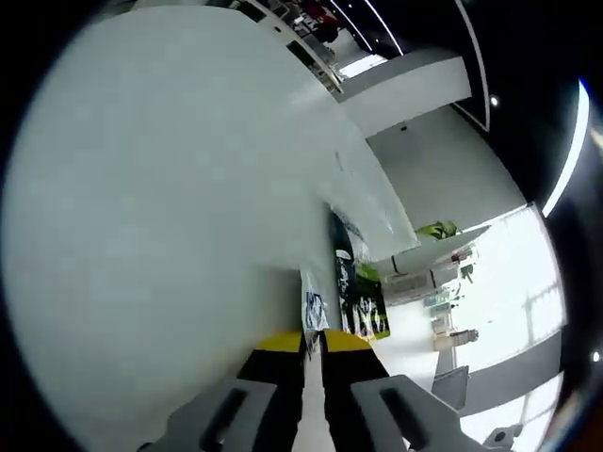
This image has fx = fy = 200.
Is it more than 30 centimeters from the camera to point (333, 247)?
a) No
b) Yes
a)
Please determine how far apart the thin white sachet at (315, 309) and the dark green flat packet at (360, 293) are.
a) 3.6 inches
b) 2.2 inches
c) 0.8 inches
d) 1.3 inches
a)
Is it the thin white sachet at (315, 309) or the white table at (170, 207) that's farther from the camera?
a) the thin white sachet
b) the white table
a)
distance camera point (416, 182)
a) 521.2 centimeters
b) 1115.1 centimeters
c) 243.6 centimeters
c)
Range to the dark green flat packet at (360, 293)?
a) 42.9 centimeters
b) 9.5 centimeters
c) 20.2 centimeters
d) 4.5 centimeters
c)
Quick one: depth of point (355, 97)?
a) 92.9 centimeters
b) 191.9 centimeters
b)
